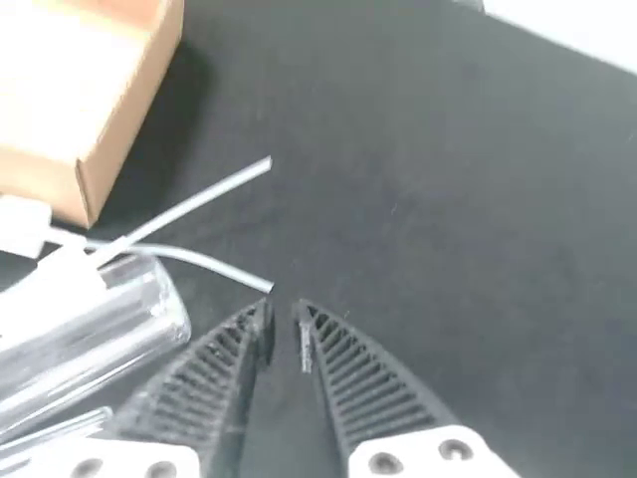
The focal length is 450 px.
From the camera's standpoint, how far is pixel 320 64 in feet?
0.98

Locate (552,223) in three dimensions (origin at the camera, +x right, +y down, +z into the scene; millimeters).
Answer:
(156, -7, 296)

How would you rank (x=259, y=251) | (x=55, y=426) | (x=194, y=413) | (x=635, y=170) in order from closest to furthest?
(x=194, y=413) → (x=55, y=426) → (x=259, y=251) → (x=635, y=170)

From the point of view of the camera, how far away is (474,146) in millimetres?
306

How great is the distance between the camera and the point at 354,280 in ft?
0.78

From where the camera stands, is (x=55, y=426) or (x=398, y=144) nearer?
(x=55, y=426)

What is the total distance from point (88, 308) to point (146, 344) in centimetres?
2.8

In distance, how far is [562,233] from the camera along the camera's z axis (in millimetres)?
294

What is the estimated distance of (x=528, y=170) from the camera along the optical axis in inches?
12.27

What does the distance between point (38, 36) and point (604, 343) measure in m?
0.36

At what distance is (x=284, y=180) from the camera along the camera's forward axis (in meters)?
0.25

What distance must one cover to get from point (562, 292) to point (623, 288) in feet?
0.16

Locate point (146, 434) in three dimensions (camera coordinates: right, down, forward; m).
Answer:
(-0.030, 0.036, 0.082)

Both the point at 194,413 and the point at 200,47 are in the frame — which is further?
the point at 200,47

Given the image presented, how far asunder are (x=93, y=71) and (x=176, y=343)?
158 mm

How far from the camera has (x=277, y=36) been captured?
11.75 inches

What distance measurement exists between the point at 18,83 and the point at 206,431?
8.97 inches

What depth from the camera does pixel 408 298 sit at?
0.790 ft

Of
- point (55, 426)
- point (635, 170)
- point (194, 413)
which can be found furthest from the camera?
point (635, 170)

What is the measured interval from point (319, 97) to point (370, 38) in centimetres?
7.6

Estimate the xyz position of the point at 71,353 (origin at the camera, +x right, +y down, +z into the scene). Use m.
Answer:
(-0.095, 0.047, 0.179)

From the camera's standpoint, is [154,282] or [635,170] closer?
[154,282]

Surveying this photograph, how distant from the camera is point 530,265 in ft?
0.90
